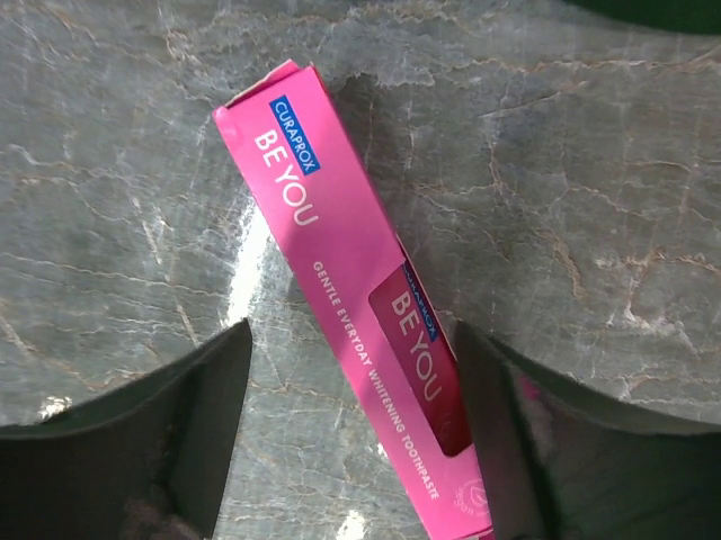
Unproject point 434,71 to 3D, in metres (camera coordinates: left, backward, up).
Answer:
(-0.026, -0.152, 0.069)

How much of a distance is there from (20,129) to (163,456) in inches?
6.31

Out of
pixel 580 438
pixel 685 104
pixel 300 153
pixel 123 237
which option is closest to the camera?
pixel 580 438

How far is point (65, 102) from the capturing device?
16.7cm

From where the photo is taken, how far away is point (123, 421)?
0.07 meters

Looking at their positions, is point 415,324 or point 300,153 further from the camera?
point 415,324

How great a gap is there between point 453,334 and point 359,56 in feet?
0.35

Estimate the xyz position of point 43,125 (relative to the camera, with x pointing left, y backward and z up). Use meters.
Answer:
(0.123, -0.169, 0.057)

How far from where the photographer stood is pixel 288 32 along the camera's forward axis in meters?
0.15

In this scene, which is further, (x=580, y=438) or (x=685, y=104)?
(x=685, y=104)

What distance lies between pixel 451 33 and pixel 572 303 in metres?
0.11

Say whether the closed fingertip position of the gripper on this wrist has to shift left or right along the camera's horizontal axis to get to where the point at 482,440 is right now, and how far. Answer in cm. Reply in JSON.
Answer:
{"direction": "right", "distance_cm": 3.5}

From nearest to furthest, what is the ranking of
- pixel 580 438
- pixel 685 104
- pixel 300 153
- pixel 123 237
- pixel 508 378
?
pixel 580 438 < pixel 508 378 < pixel 300 153 < pixel 685 104 < pixel 123 237

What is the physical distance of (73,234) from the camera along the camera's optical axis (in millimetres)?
178

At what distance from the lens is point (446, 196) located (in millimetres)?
161

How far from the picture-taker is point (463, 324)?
144 mm

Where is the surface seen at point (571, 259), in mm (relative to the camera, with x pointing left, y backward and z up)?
(-78, -161, 4)

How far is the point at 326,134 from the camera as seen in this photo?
123mm

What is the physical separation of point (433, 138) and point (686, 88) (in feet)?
0.28

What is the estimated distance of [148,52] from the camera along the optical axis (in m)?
0.16

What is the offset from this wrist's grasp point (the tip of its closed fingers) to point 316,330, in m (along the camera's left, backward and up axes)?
(0.015, -0.028, -0.003)

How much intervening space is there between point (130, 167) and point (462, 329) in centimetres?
13.9

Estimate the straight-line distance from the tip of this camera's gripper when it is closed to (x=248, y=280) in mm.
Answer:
52

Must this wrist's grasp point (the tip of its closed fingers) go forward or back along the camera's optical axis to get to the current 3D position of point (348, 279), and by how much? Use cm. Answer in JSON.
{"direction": "back", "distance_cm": 1.8}

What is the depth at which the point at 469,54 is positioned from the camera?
0.490 ft

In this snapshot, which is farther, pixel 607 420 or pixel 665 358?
pixel 665 358

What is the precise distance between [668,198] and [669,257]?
0.070ft
